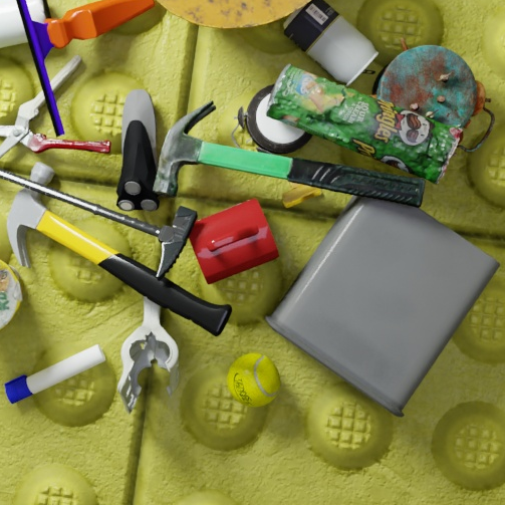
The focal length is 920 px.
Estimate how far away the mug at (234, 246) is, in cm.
114.1
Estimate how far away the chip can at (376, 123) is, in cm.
110.7
